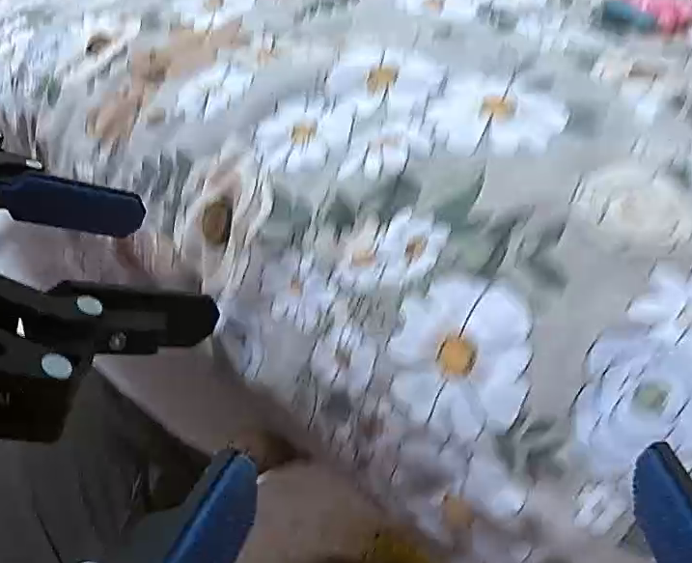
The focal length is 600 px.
the spot at (608, 150) range from camera: 29.5 cm
farther of the spot at (188, 225) and the spot at (415, 362): The spot at (188, 225)
measured depth of the spot at (619, 500): 20.7 cm
proximity winner the spot at (234, 470) vs the spot at (441, 68): The spot at (234, 470)
direct distance the spot at (619, 500)–the spot at (475, 350): 9.2 cm
the spot at (475, 350) z distance from camera: 25.9 cm
distance between the spot at (608, 150) and the spot at (415, 362): 15.8 cm
